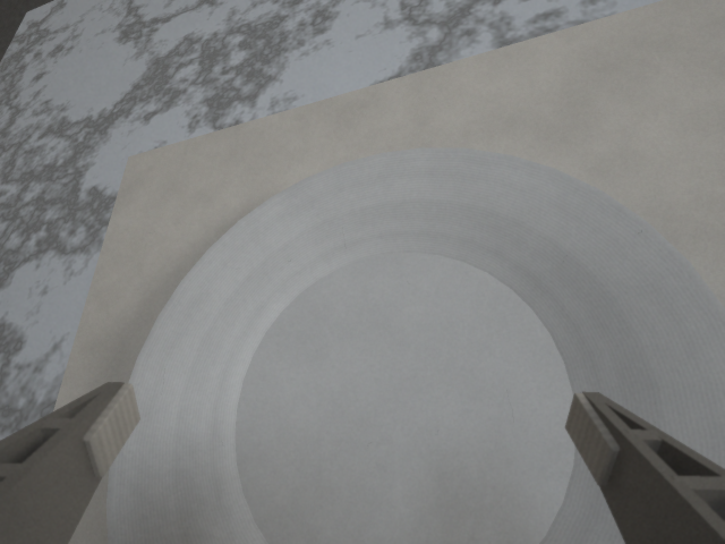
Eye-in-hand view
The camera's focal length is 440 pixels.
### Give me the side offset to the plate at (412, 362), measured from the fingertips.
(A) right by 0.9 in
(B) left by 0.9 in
A

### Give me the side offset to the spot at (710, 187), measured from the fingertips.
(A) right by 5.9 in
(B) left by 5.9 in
A

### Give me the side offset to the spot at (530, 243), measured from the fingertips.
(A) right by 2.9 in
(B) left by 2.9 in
A

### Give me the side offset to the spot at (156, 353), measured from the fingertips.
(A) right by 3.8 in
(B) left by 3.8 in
B

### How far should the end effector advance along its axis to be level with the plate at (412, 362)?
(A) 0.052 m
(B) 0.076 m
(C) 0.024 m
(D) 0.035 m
B

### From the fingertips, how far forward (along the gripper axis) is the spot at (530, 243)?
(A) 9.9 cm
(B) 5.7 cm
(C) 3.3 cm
A

